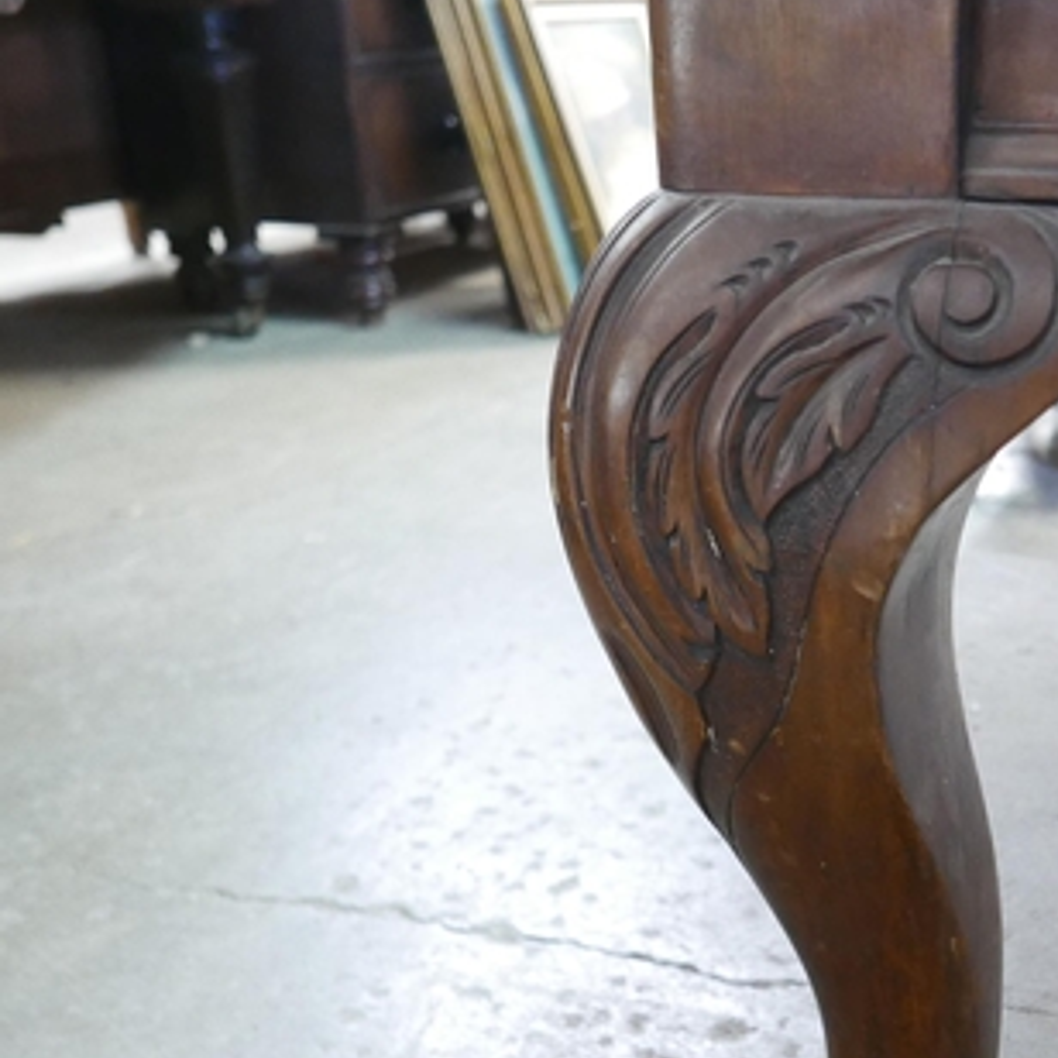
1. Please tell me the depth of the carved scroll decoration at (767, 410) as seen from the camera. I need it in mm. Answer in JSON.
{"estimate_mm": 970}
